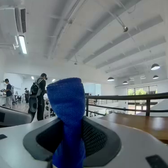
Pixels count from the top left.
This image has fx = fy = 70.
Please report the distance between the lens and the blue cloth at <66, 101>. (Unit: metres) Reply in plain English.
The depth is 0.09 metres.

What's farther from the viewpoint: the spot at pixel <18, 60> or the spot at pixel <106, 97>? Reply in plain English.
The spot at pixel <18, 60> is farther.

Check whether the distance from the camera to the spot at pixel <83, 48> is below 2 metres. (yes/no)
No.

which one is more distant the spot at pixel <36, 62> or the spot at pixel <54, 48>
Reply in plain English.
The spot at pixel <36, 62> is the more distant one.

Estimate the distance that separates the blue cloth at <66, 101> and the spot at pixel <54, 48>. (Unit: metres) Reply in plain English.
Estimated: 3.65 metres.

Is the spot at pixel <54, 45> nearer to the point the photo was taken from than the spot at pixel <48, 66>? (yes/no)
Yes.

